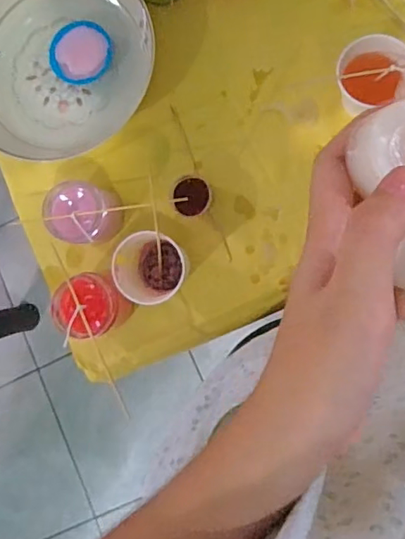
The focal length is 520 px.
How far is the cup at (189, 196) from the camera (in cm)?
58.1
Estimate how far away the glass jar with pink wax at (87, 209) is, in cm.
57.4
